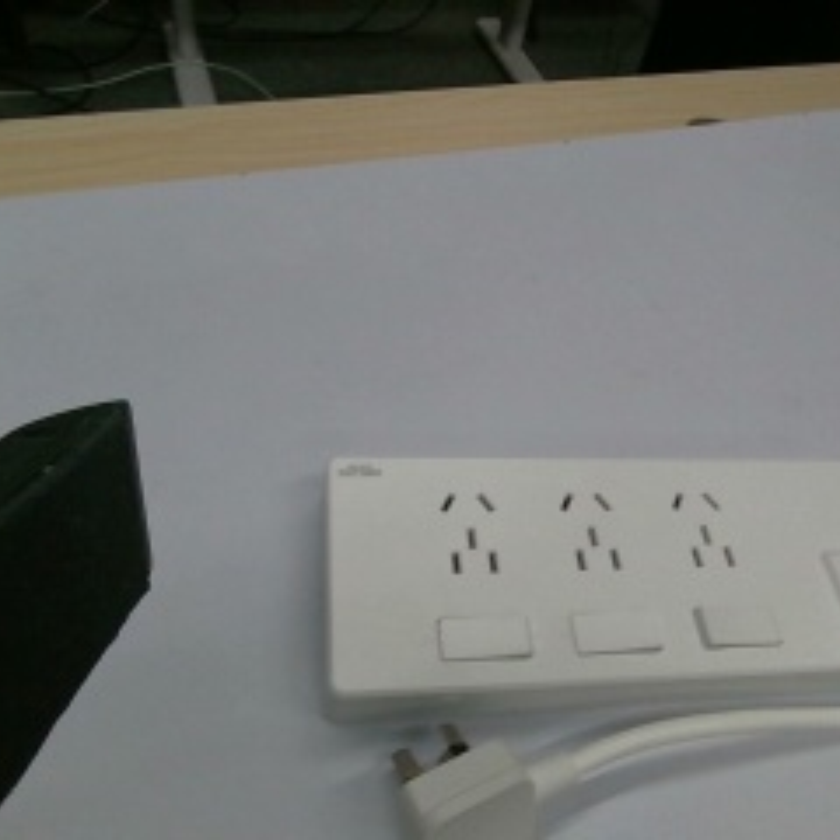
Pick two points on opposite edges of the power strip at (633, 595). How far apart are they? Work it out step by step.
Actual size: about 8.9 cm
Edges: (633, 460), (633, 701)
Apparent size = 701 - 460 = 241 px
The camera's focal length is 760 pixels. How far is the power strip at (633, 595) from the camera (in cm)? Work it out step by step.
Distance = focal length * actual size / apparent size = 760 * 8.9 / 241 = 28.1 cm
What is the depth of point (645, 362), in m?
0.36
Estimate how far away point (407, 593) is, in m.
0.25
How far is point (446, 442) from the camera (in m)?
0.31
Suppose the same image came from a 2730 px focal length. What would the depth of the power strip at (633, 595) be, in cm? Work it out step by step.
Distance = focal length * actual size / apparent size = 2730 * 8.9 / 241 = 100.8 cm
